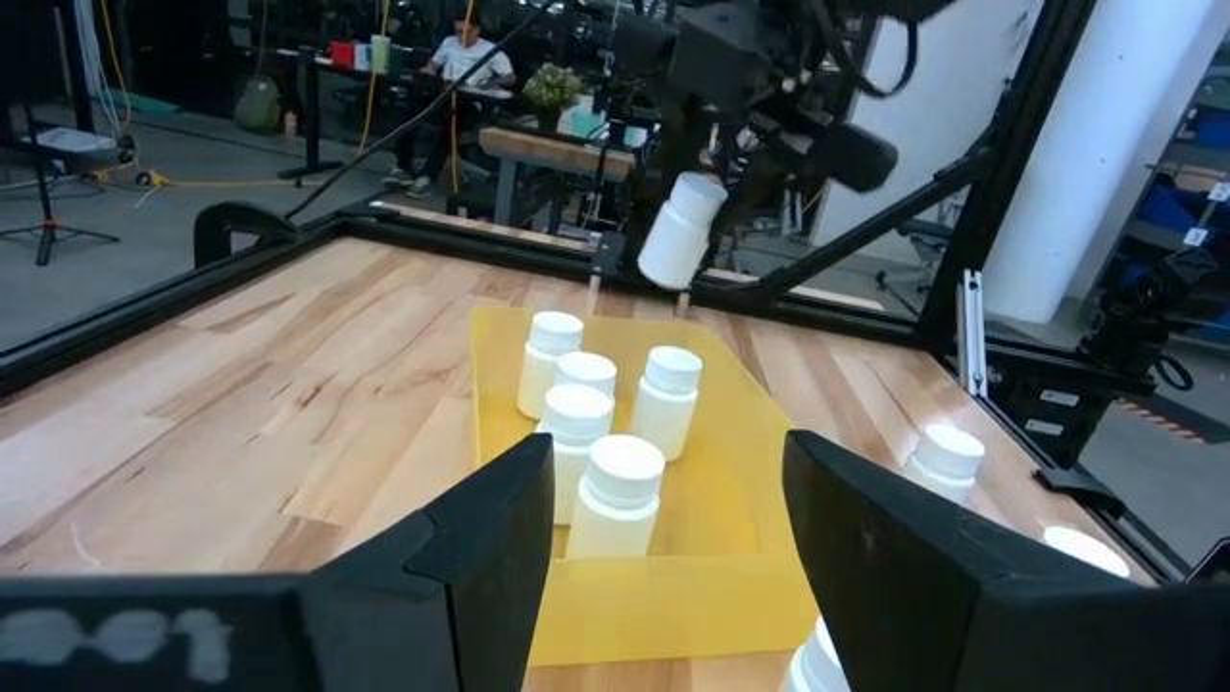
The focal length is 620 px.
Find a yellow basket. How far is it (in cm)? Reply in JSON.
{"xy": [706, 598], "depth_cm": 26.0}
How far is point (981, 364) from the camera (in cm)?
67.4
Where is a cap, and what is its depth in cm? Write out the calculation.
Location: (673, 368)
Opposite edges: (646, 363), (700, 377)
Size in pixels = √((700 - 646)² + (377 - 363)²) = 56 px
Actual size ≈ 3.6 cm
Distance = focal length × actual size / size in pixels = 620 × 3.6 / 56 = 39.9 cm
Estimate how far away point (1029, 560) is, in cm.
6.1
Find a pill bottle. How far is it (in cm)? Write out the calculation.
Location: (558, 329)
Opposite edges: (532, 418), (561, 314)
Size in pixels = √((561 - 532)² + (418 - 314)²) = 108 px
Actual size ≈ 7.6 cm
Distance = focal length × actual size / size in pixels = 620 × 7.6 / 108 = 43.6 cm
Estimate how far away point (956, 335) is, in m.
0.735
